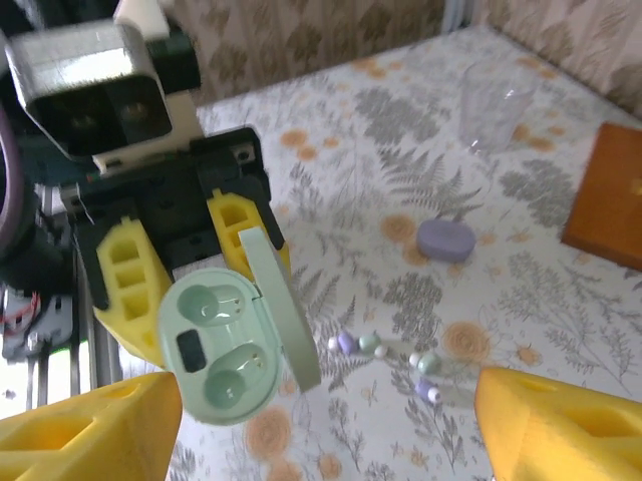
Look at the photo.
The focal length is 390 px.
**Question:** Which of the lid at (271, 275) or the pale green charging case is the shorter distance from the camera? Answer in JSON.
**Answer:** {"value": "lid"}

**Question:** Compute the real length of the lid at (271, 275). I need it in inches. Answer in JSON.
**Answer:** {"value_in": 2.2}

